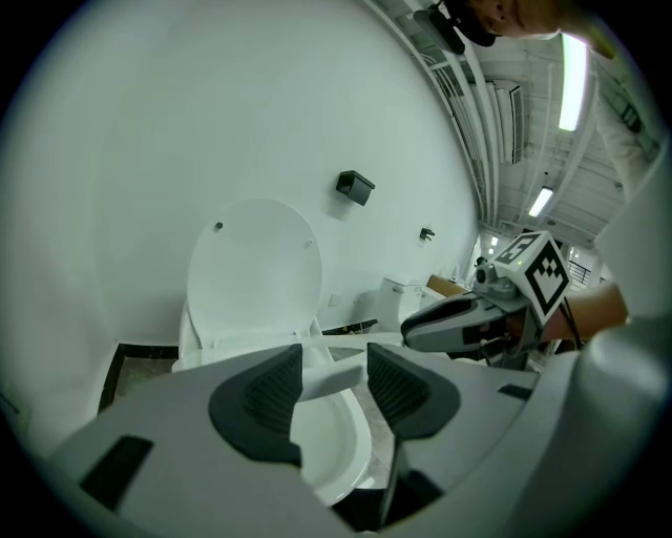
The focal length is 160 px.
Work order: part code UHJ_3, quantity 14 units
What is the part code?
UHJ_3
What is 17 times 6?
17 times 6 is 102.
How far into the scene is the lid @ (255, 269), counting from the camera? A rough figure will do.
39 cm
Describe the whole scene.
A gripper with dark ridged fingers is held over a white toilet whose lid is raised against a pale wall. To the right, another gripper device carries a white block with black square markers, and a person's arm and part of a face are visible. Behind them are a second white toilet, a cardboard-coloured box and a ceiling with long bright lights.
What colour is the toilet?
White
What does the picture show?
It shows a gripper in front of an open white toilet, with a person and a second marker-covered gripper on the right.
